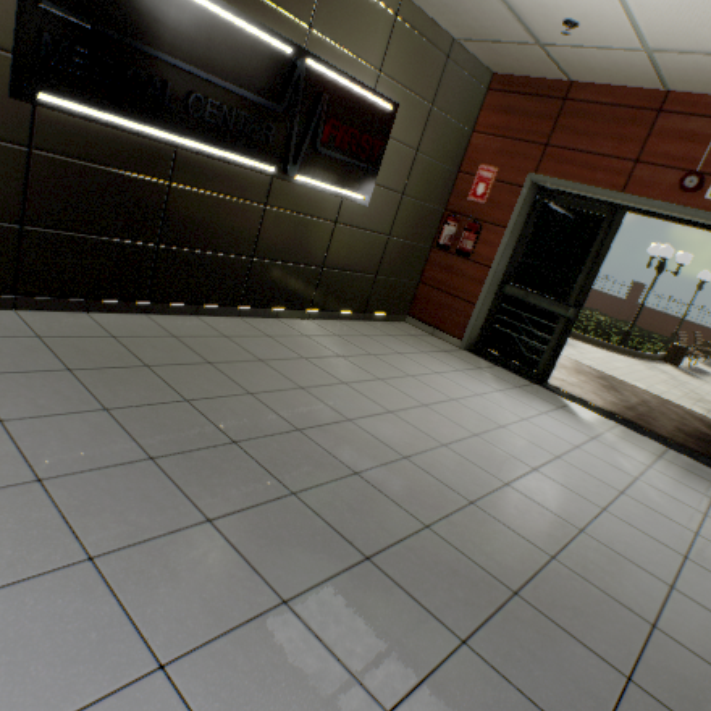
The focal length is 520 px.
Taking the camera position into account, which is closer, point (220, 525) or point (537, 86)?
point (220, 525)

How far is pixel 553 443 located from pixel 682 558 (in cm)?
138

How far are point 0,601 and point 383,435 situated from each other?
2.41m

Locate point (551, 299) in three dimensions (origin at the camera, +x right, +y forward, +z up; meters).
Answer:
(2.32, 6.33, 0.66)

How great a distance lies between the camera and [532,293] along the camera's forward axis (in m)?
6.47

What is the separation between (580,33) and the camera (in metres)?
4.69

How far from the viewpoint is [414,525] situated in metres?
2.63

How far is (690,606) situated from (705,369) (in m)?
19.7

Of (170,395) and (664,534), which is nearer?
(170,395)

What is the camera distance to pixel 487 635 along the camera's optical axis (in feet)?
6.76

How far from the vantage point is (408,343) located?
6.29 m

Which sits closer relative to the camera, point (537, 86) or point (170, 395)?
point (170, 395)

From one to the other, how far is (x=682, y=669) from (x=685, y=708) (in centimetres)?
24

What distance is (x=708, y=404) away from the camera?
12378 millimetres

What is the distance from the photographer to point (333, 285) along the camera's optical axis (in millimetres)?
5989

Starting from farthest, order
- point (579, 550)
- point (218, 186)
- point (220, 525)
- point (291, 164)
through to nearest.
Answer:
point (291, 164) > point (218, 186) > point (579, 550) > point (220, 525)

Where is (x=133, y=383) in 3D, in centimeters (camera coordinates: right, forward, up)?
(-136, 308, -18)

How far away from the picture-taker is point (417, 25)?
17.4 feet

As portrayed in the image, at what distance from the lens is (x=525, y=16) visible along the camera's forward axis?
469 cm

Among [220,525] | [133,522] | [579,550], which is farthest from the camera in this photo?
[579,550]

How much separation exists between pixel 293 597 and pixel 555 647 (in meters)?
1.10

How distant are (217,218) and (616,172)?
4.26m

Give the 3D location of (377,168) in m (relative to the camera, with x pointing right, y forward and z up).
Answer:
(0.22, 5.65, 2.01)
